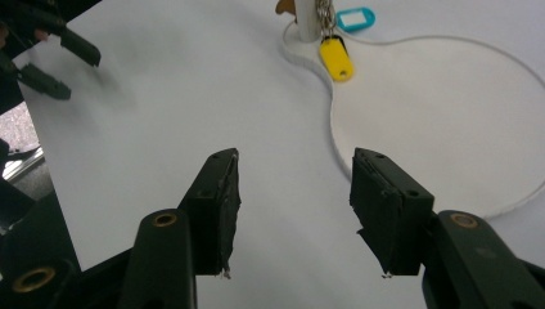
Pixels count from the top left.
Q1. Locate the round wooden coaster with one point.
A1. Not in this picture.

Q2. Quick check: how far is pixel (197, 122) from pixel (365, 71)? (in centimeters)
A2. 17.6 centimeters.

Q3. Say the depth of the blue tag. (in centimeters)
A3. 29.2 centimeters.

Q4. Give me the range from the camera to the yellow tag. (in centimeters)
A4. 26.6 centimeters.

